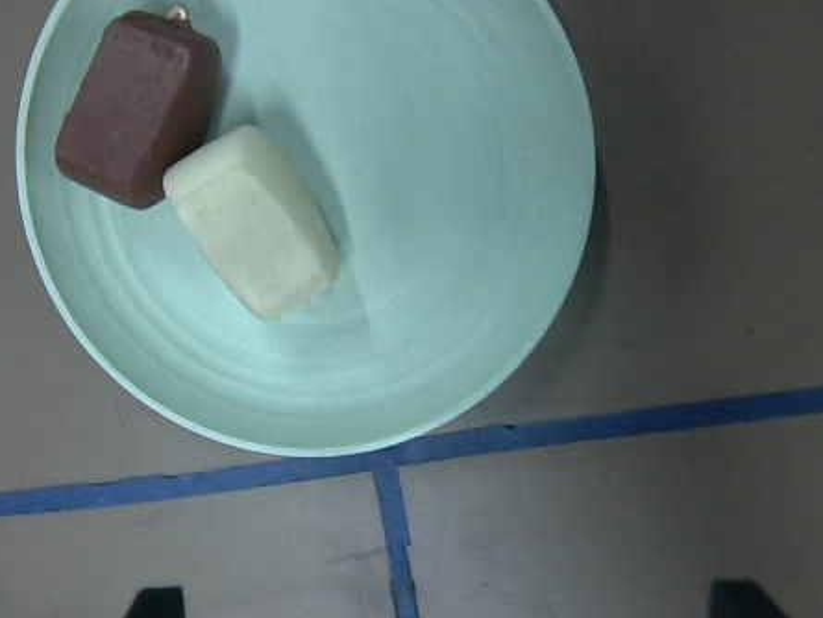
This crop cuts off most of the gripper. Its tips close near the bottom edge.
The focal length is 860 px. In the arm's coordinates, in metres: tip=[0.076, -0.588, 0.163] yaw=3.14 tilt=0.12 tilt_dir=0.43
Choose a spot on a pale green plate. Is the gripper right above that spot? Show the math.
Pale green plate: at (389, 39)
Going straight down, the gripper lands at: (455, 397)
Offset right in the picture ≈ -0.024 m
Offset up in the picture ≈ 0.125 m
Picture right, in the arm's axes = (cos(yaw), sin(yaw)) = (cos(3.14), sin(3.14)) = (-1.000, 0.002)
Picture up, in the arm's axes = (-sin(yaw), cos(yaw)) = (-0.002, -1.000)
Move = offset right × picture right + offset up × picture up = -0.024 × (-1.000, 0.002) + 0.125 × (-0.002, -1.000) = (0.024, -0.125) m
Target = tip + move = (0.076, -0.588) + (0.024, -0.125) = (0.100, -0.713) m
Distance to move = √(0.024² + (-0.125)²) = 0.127 m
Lined up (within 0.02 m)? 0.127 ≥ 0.02, so no
